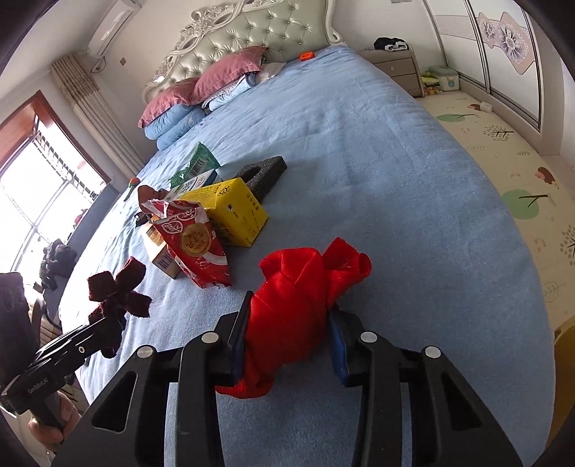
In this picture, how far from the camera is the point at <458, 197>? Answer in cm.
12.7
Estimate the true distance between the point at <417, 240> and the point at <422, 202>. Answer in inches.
1.4
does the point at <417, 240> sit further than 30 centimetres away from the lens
No.
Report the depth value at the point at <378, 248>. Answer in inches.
5.4
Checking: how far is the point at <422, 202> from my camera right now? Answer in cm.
14.0
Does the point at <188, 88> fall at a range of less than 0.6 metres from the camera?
No.
